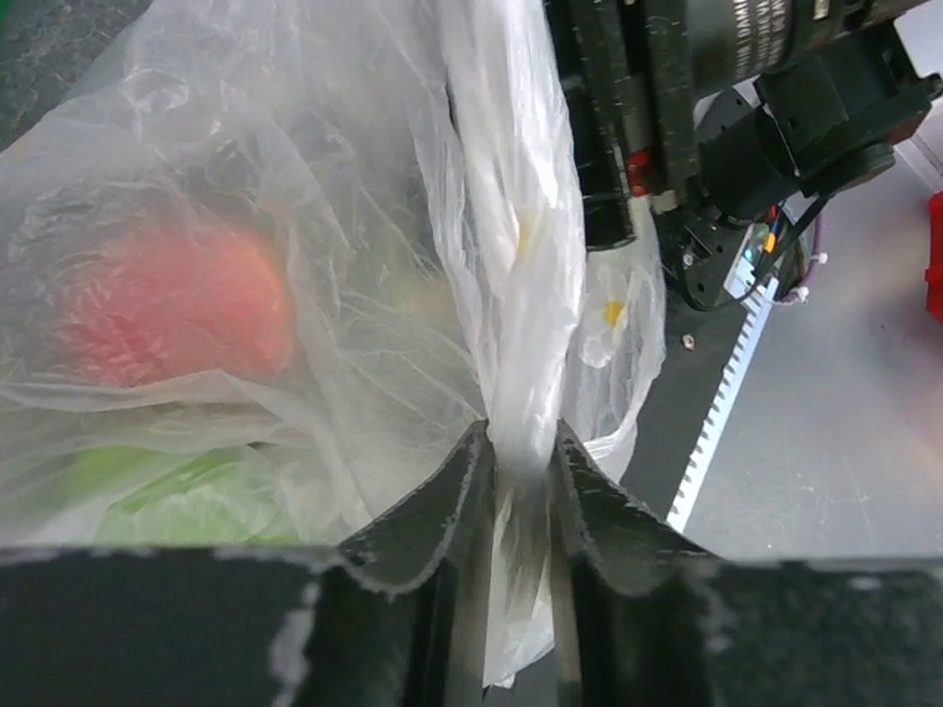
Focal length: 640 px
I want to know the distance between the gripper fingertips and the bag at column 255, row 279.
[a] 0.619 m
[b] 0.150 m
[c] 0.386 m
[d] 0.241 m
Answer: b
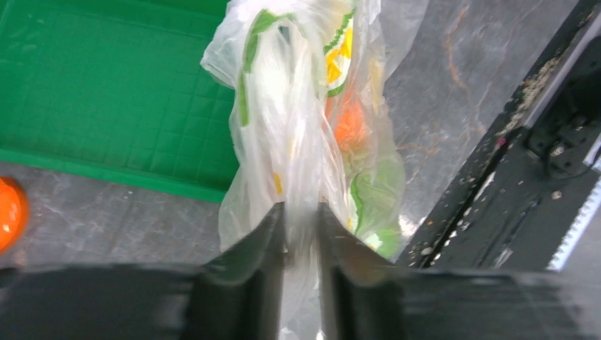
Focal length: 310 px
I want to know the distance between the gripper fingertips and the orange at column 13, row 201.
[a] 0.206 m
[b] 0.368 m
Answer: b
